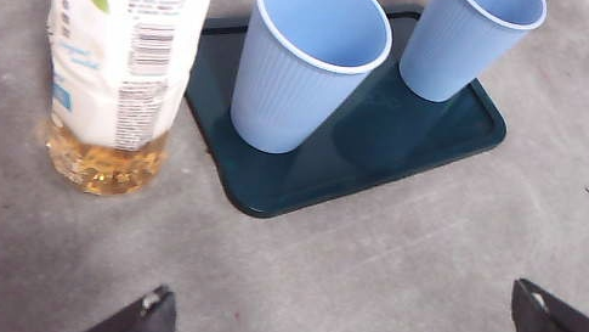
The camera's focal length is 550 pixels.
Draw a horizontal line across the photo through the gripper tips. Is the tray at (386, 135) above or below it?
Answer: Above.
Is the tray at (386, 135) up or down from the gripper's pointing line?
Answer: Down.
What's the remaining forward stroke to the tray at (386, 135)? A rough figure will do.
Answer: 313 mm.
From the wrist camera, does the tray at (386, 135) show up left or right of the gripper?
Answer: Right.
